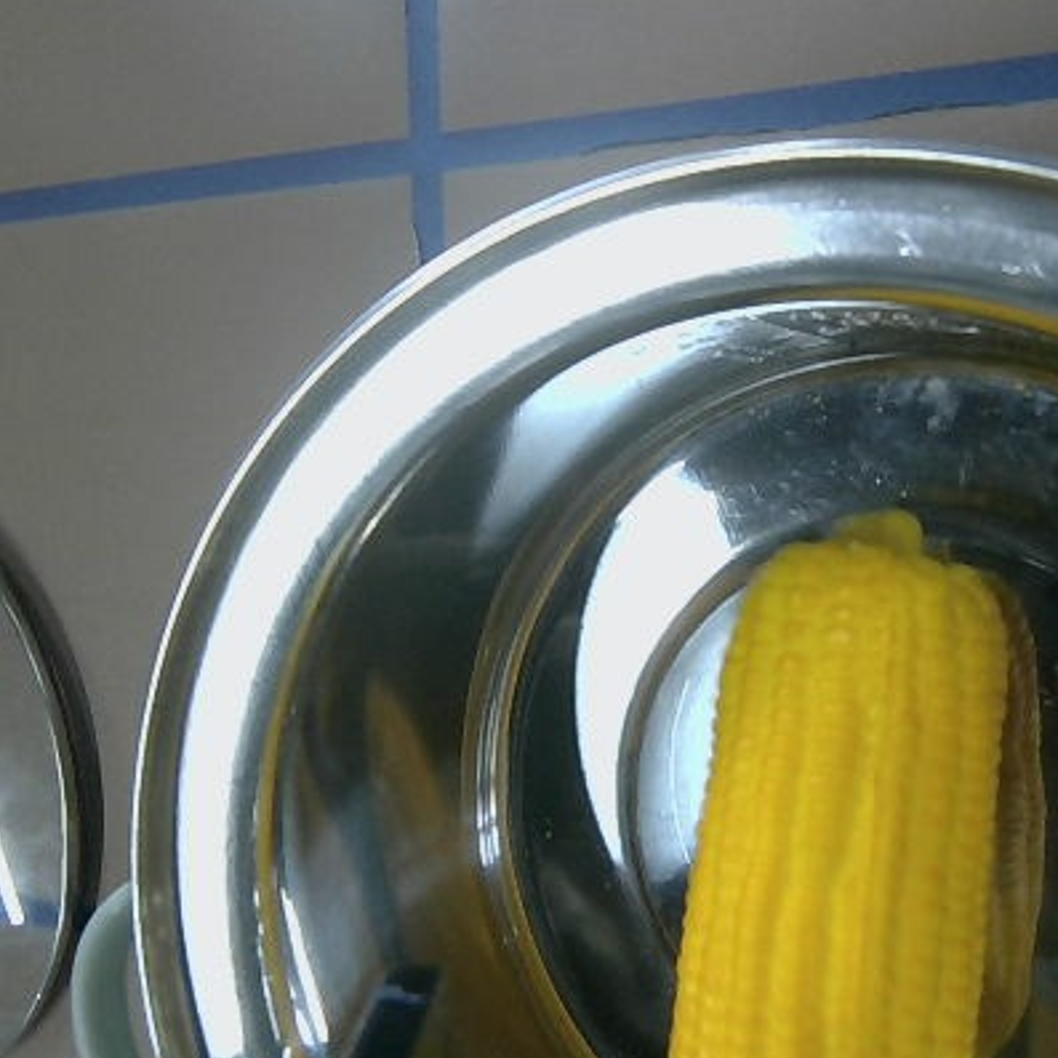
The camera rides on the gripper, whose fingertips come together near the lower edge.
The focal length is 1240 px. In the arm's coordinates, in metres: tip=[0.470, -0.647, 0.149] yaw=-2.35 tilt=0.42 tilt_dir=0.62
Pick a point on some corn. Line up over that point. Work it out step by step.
Corn: pixel (862, 923)
Spot straight below the gripper: (803, 943)
Gap right in the picture ≈ 0.009 m
Gap up in the picture ≈ 0.003 m
Picture right, in the arm's axes = (cos(yaw), sin(yaw)) = (cos(-2.35), sin(-2.35)) = (-0.703, -0.711)
Picture up, in the arm's axes = (-sin(yaw), cos(yaw)) = (0.711, -0.703)
Move = gap right * picture right + gap up * picture up = 0.009 * (-0.703, -0.711) + 0.003 * (0.711, -0.703) = (-0.004, -0.009) m
Goal = tip + move = (0.470, -0.647) + (-0.004, -0.009) = (0.466, -0.656) m
Length of the move = sqrt((-0.004)^2 + (-0.009)^2) = 0.010 m
Lined up already (within 0.02 m)? 0.010 < 0.02, so yes
